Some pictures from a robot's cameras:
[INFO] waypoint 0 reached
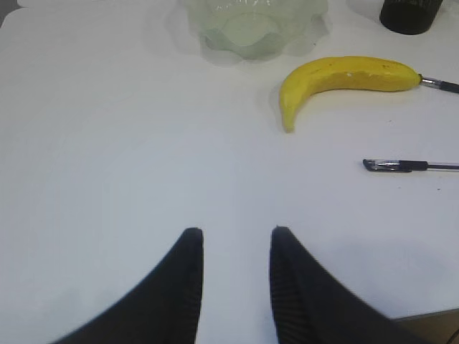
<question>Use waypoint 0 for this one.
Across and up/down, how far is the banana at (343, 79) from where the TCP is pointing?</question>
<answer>Right 5.6 inches, then up 0.3 inches.</answer>
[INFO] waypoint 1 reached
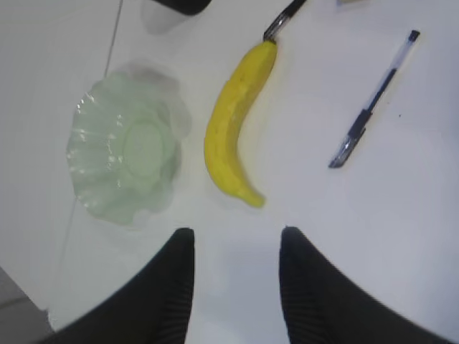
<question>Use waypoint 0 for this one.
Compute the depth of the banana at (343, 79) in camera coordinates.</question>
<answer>Roughly 18.1 inches.</answer>
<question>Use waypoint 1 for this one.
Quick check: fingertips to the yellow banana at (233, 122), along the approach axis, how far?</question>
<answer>Roughly 11.9 inches.</answer>
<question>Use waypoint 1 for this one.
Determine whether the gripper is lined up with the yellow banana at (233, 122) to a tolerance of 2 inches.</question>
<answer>Yes.</answer>
